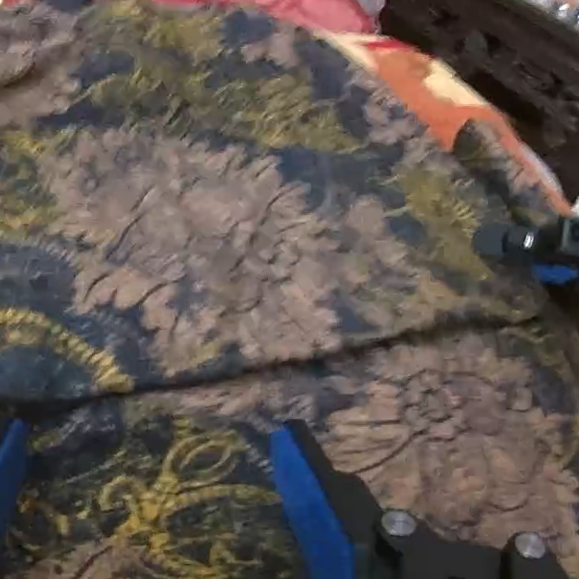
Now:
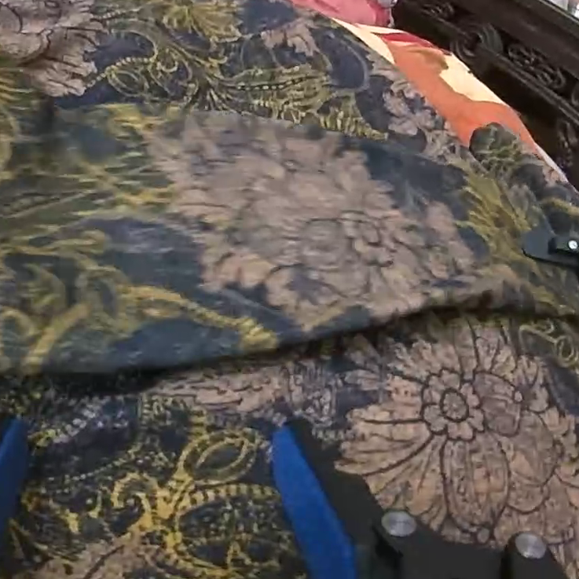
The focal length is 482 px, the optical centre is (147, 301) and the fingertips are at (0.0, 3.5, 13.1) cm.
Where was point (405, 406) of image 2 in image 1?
[385, 408]
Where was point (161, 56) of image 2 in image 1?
[144, 73]
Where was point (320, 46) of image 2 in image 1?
[301, 58]
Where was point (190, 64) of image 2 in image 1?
[172, 80]
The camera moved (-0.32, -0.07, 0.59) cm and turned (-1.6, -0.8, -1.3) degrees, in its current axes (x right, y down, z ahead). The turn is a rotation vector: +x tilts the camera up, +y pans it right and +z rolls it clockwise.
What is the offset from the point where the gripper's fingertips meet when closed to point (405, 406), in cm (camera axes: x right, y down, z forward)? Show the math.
Same point in image 1: (385, 408)
Lens distortion: too large to triangulate
Depth ≈ 13.5 cm
Right of the camera ≈ 8.2 cm
Down from the camera ≈ 3.4 cm
Offset = (right, down, depth) − fingertips = (8.2, 3.4, 13.5) − (0.0, 3.5, 13.1) = (8.2, -0.1, 0.4) cm
Is that point where the fingertips would close? no
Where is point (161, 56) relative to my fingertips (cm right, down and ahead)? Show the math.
Same point in image 1: (144, 73)
Lens distortion: too large to triangulate
Depth ≈ 23.1 cm
Right of the camera ≈ 0.7 cm
Down from the camera ≈ -12.9 cm
Offset = (right, down, depth) − fingertips = (0.7, -12.9, 23.1) − (0.0, 3.5, 13.1) = (0.7, -16.4, 10.0) cm
Is that point where the fingertips would close? no
